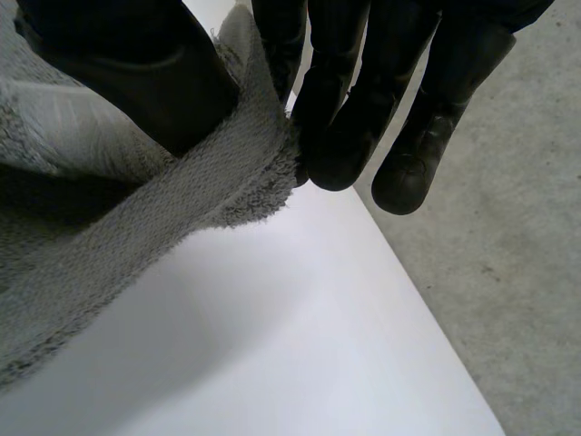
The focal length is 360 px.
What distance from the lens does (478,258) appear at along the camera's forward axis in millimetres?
522

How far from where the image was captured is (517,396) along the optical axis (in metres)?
0.511

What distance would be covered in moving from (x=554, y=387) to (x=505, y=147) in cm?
33.6

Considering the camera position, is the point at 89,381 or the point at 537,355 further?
the point at 537,355

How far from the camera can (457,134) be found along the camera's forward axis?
0.521 meters

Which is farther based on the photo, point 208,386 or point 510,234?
point 510,234

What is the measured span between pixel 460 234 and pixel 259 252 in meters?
0.333

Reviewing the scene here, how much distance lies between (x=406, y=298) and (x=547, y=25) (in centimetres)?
40.4

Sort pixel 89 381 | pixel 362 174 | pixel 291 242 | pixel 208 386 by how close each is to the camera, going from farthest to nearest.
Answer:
1. pixel 362 174
2. pixel 291 242
3. pixel 208 386
4. pixel 89 381

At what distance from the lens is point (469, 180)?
518 mm

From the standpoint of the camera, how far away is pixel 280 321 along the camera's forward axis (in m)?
0.334

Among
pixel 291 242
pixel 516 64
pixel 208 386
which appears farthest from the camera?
pixel 516 64

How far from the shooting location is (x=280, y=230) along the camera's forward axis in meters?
0.412

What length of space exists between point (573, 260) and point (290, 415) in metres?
0.420

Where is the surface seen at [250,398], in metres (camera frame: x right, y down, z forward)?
(-0.029, 0.141, 0.274)

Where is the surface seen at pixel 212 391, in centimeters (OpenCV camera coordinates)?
(-5.4, 12.8, 25.8)

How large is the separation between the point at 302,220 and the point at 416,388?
0.805ft

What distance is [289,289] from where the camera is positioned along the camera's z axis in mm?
365

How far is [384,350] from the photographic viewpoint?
0.422 meters

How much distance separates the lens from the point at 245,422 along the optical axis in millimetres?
262

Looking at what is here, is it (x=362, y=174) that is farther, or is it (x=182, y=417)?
(x=362, y=174)

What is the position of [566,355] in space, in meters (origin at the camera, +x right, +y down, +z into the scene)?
(0.375, 0.189, 0.475)

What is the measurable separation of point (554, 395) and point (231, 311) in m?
0.483
